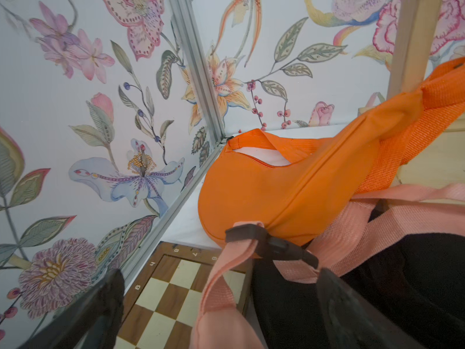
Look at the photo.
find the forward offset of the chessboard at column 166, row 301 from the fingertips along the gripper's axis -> ~5.0 centimeters
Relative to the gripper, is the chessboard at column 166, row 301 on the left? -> Yes
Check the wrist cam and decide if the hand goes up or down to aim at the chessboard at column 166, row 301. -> Down
